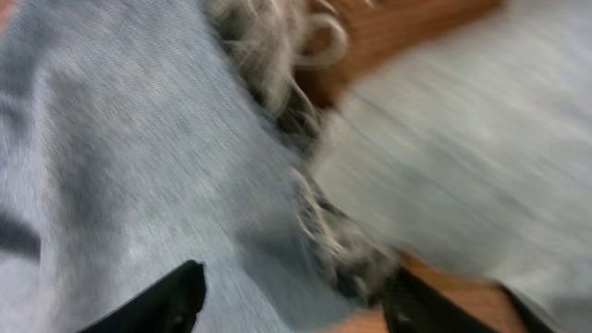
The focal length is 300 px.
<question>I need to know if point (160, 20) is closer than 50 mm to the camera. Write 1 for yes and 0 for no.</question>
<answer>0</answer>
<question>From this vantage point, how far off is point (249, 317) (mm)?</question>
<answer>122</answer>
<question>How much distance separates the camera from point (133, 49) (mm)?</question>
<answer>94</answer>
